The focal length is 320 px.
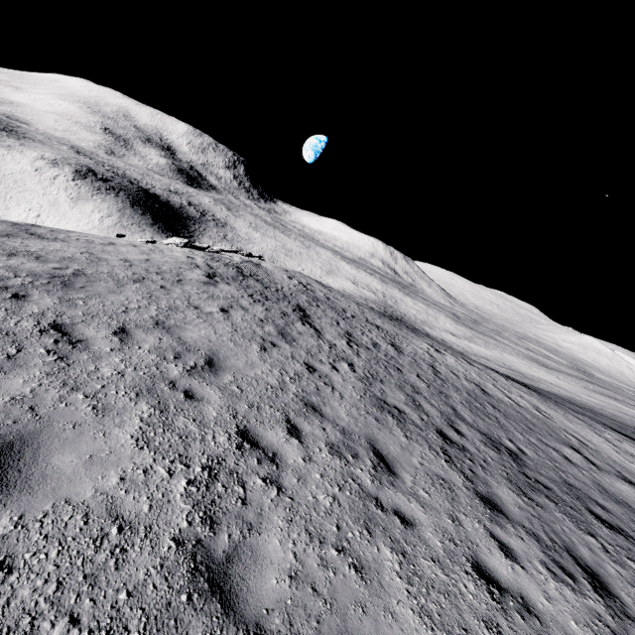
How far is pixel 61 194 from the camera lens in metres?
63.5

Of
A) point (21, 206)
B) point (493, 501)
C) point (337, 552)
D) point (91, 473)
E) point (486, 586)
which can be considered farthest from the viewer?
point (21, 206)

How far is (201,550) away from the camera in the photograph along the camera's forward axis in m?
3.37

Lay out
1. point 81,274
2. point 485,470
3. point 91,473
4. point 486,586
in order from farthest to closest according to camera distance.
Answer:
point 81,274, point 485,470, point 486,586, point 91,473

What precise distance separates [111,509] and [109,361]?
299 cm

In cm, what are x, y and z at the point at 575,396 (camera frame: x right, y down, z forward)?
(3961, 1209, 4866)

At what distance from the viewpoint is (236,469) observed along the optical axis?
4570mm

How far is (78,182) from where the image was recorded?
67750mm

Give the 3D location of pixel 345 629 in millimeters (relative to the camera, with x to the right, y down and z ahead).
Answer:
(289, 3186, 3242)

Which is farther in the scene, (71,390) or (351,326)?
(351,326)

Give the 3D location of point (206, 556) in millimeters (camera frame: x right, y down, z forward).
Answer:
(-1162, 2507, 3336)

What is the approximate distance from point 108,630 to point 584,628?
20.2ft

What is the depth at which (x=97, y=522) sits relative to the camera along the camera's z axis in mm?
3199

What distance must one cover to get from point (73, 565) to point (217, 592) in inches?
51.5

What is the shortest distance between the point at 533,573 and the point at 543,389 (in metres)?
47.9

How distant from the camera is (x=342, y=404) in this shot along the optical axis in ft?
25.9

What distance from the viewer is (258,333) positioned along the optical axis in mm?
9953

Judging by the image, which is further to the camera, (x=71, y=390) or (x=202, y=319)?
(x=202, y=319)

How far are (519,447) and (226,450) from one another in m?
9.86

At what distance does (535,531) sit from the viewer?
6281mm

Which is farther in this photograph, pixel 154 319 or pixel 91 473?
pixel 154 319

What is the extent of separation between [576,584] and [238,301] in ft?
37.6

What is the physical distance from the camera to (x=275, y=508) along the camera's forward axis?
4238mm
